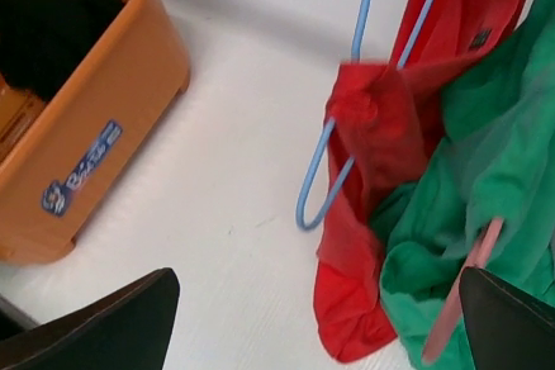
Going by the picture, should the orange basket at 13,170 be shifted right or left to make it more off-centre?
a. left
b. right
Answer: a
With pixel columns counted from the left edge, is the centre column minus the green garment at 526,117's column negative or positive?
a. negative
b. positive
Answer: a
